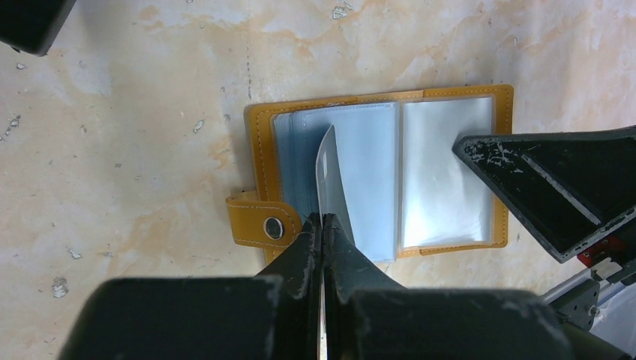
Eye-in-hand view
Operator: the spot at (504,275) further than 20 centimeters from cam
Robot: yes
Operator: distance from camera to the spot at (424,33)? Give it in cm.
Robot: ~18.3 centimeters
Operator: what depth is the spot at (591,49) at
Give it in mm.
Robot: ~263 millimeters
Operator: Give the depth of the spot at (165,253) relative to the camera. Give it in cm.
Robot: ~14.6 centimeters
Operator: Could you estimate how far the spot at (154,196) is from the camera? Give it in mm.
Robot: ~139 millimeters
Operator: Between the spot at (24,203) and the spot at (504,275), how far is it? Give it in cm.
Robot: ~33.0 centimeters
